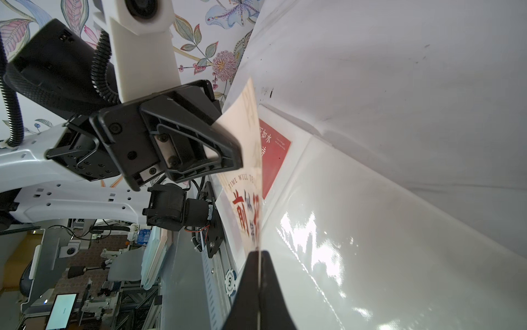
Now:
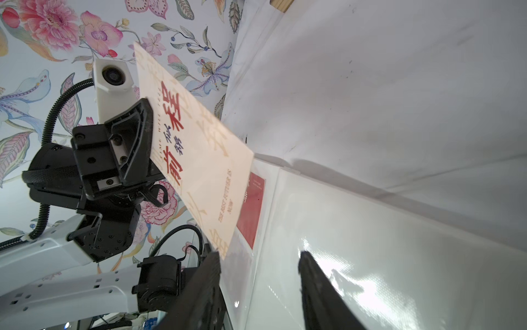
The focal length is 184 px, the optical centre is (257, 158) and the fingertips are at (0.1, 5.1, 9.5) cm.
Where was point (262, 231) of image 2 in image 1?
[279, 187]
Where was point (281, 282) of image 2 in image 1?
[291, 232]
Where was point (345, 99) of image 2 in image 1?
[405, 87]
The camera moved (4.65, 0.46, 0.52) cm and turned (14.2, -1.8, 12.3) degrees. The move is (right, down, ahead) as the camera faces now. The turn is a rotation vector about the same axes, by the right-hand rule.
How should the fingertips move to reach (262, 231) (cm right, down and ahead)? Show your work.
Same point in image 1: (279, 187)
Lens distortion: small
Corrected for the turn = (279, 187) rotated by (-14.2, 1.8, -12.3) degrees = (298, 230)
Disparity in x = 298 - 262 = 36 px
Pixels from centre = 298 - 257 = 41 px
Depth = (focal length × move right - pixels from centre × move ahead) / disparity = (184 × 4.65 - 41 × 0.52) / 36 = (855.6 - 21.32) / 36 = 834.28 / 36 = 23.2 cm
Right of the camera ≈ 0.6 cm
Down from the camera ≈ 8.5 cm
Offset = (right, down, depth) - fingertips = (0.6, 8.5, 23.2) - (0.1, 5.1, 9.5) = (0.5, 3.4, 13.7) cm
Between the fingers? no
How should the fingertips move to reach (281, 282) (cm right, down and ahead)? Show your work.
Same point in image 1: (291, 232)
Lens distortion: small
Corrected for the turn = (291, 232) rotated by (-14.2, 1.8, -12.3) degrees = (325, 281)
Disparity in x = 325 - 281 = 44 px
Pixels from centre = 325 - 257 = 68 px
Depth = (focal length × move right - pixels from centre × move ahead) / disparity = (184 × 4.65 - 68 × 0.52) / 44 = (855.6 - 35.36) / 44 = 820.24 / 44 = 18.6 cm
Right of the camera ≈ 2.5 cm
Down from the camera ≈ 11.6 cm
Offset = (right, down, depth) - fingertips = (2.5, 11.6, 18.6) - (0.1, 5.1, 9.5) = (2.4, 6.5, 9.1) cm
Between the fingers? no
